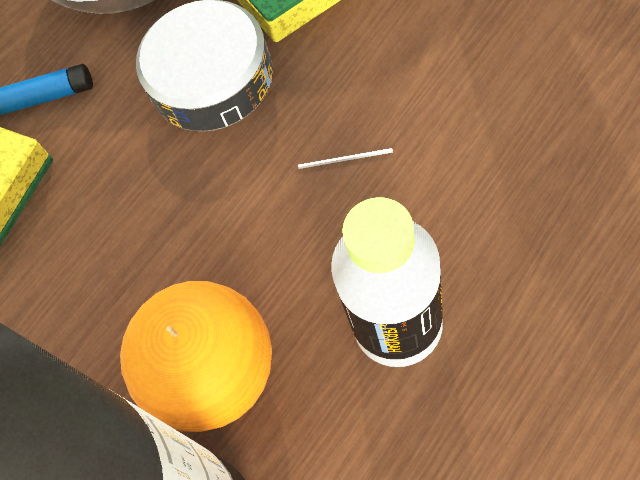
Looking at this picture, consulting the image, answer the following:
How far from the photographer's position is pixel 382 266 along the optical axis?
13.29 inches

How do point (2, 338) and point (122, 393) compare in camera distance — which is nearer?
point (2, 338)

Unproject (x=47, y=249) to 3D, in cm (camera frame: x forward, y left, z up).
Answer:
(50.8, 17.3, -0.6)

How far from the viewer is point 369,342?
0.413m

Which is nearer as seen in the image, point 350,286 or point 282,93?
point 350,286

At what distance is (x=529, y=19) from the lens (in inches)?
20.61

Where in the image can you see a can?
[205, 65]

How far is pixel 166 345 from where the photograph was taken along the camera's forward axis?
39.1cm

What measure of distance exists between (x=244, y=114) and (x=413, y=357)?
195 mm

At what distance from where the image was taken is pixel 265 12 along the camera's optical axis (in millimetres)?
524

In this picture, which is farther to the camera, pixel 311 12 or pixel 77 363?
pixel 311 12

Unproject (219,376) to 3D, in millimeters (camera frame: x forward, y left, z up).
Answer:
(390, 49, -66)

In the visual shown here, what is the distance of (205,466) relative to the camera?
0.347m

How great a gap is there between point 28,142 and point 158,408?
215mm

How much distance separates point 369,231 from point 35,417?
170 millimetres

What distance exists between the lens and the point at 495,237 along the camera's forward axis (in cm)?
46.5

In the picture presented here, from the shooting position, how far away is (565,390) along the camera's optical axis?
424mm

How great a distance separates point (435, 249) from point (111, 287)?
0.716ft
